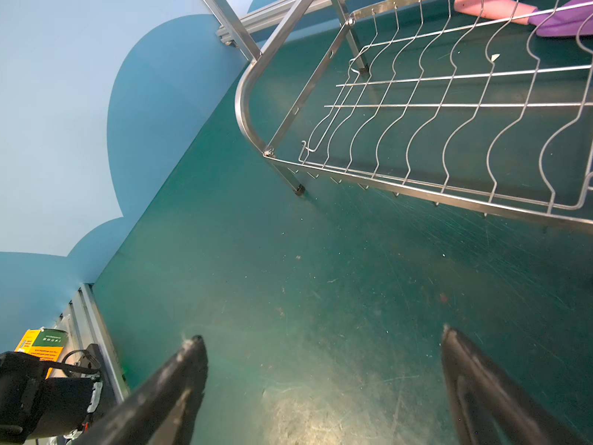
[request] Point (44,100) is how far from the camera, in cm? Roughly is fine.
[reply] Close to 52cm.
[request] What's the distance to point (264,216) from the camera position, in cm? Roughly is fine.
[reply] Estimated at 39cm.
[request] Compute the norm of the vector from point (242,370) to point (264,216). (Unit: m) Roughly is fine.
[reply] Estimated: 0.19m.
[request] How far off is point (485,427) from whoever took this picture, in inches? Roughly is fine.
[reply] Somewhere near 3in.
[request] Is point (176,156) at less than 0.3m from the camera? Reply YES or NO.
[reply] NO
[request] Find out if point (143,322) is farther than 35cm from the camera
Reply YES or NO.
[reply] YES
